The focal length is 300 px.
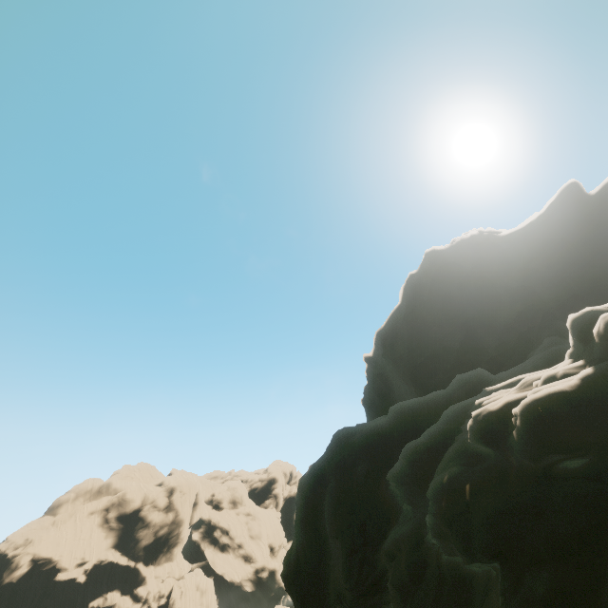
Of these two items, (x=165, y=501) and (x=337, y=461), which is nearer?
(x=337, y=461)

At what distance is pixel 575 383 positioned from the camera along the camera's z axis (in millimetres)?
8453

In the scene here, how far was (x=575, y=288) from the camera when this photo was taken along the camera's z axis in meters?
32.1

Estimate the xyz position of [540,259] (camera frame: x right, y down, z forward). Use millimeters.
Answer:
(26549, -4968, 34188)

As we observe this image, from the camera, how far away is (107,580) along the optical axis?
63.6 metres

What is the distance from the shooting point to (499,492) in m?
9.10

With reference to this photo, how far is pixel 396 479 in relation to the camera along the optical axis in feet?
54.4

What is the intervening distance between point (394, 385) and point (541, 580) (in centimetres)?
4239

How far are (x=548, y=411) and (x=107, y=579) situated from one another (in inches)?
3587

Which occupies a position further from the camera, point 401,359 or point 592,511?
point 401,359

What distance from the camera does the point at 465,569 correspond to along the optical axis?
11438 mm

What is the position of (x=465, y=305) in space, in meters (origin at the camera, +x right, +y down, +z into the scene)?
(18.88, 0.17, 35.44)

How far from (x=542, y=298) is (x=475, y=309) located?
6499mm

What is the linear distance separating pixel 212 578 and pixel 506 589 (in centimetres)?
9983

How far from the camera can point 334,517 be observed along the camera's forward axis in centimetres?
2119

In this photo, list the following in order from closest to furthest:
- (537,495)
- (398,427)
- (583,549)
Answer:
1. (583,549)
2. (537,495)
3. (398,427)

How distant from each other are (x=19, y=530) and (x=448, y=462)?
9578 centimetres

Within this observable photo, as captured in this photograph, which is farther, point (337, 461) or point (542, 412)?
point (337, 461)

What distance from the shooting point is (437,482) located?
1110 centimetres

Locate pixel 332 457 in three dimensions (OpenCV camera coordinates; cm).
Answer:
(232, 1270, 2517)

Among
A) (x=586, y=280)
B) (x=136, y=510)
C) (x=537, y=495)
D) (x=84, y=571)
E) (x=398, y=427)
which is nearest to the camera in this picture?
(x=537, y=495)

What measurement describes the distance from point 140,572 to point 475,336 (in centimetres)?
8299

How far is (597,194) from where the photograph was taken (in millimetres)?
32562
